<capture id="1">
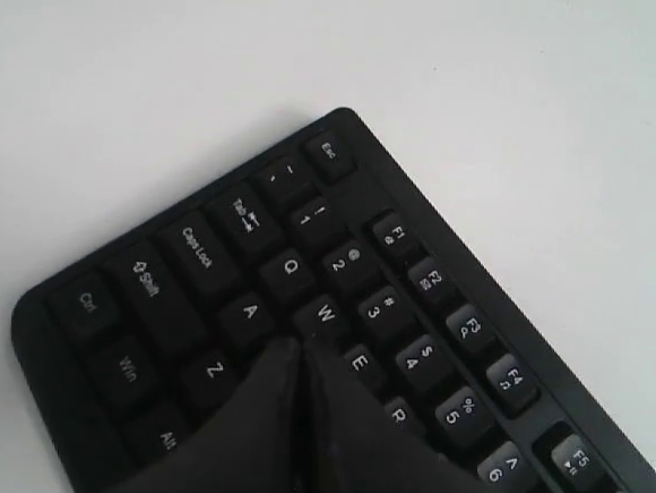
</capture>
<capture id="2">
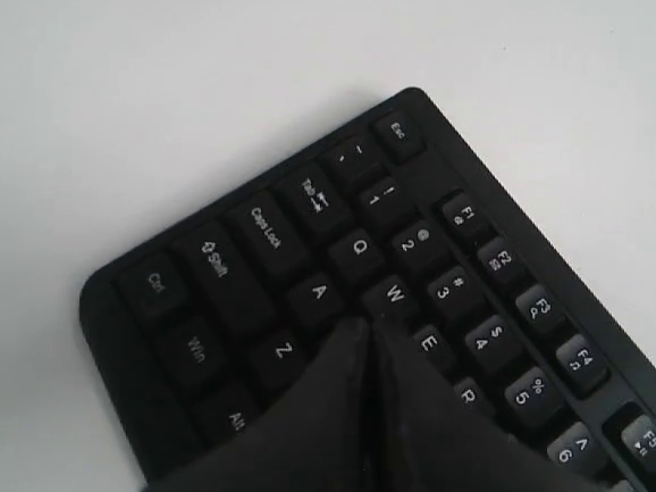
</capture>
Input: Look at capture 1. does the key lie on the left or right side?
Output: right
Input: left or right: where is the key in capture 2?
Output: right
